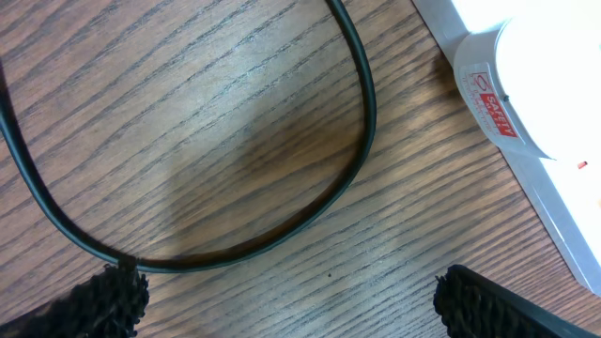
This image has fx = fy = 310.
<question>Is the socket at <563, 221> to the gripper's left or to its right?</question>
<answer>right</answer>
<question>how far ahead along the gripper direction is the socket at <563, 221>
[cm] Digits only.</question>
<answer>4.0</answer>
